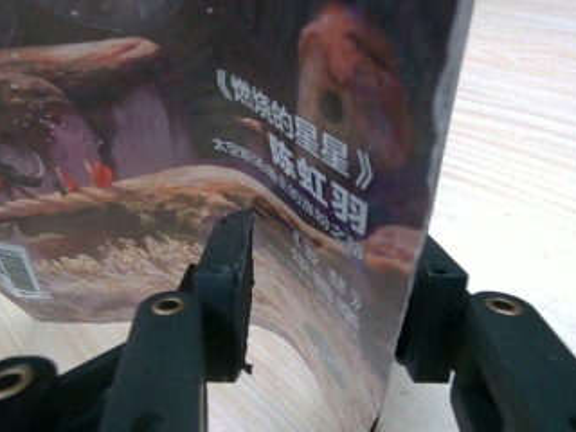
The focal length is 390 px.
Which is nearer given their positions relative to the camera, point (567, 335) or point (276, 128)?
point (276, 128)

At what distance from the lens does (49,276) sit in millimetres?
150

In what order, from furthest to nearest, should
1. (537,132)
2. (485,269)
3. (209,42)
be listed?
(537,132), (485,269), (209,42)

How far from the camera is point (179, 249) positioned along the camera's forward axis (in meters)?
0.123

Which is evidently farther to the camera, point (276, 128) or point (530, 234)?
point (530, 234)

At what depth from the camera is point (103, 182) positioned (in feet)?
0.323

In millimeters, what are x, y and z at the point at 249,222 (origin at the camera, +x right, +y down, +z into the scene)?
(-9, 1, 92)

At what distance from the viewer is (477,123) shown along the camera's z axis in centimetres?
24.8

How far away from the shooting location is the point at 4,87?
0.081 m

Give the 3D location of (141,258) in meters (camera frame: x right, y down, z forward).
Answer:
(-0.050, 0.014, 0.130)

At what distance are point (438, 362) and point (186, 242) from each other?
0.252 ft

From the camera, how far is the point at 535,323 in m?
0.062

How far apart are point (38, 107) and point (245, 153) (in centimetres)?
4.7

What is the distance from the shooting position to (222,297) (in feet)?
0.226

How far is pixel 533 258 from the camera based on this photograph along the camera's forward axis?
7.12 inches

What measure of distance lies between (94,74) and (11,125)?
2.7 centimetres

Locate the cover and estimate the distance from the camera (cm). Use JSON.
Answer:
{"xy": [166, 135], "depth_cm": 8.8}

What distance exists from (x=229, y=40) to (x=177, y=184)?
0.041 meters
